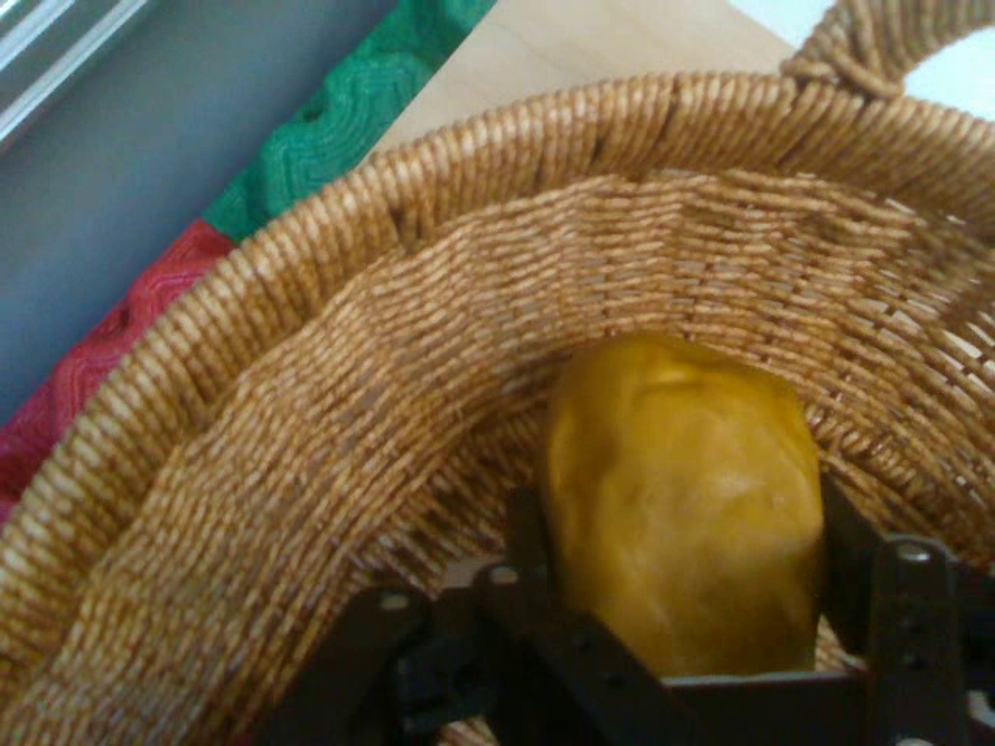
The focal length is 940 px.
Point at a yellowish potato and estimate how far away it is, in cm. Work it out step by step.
Pixel: (683, 496)
Opposite edges: (543, 504), (821, 504)
Span in the image = 821 − 543 = 278 px
True span ≈ 4.7 cm
Depth = focal length × true span ÷ span in the image = 940 × 4.7 ÷ 278 = 15.9 cm
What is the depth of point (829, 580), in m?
0.158
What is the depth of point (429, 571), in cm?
22.2
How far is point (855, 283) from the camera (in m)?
0.220
